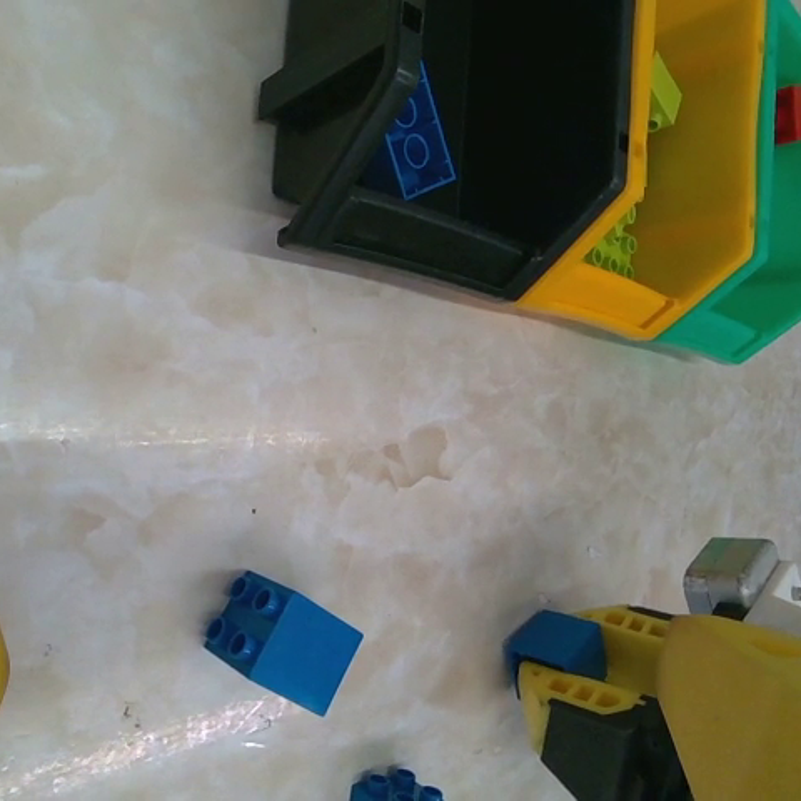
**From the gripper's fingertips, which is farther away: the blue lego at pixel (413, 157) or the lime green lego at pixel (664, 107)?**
the lime green lego

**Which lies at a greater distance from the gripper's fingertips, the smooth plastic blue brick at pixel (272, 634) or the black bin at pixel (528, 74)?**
the black bin

